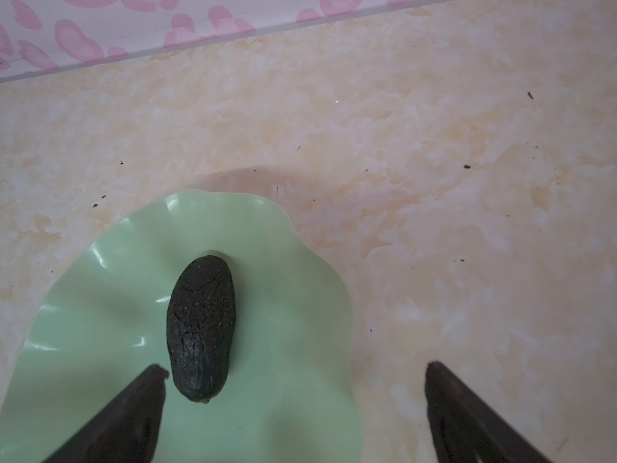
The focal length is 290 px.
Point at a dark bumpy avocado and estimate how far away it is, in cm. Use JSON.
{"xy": [203, 297], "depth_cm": 19.9}
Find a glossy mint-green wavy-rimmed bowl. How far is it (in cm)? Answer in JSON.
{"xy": [282, 418], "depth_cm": 19.5}
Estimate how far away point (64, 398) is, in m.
0.194
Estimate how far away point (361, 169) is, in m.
0.269
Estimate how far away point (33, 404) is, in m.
0.184
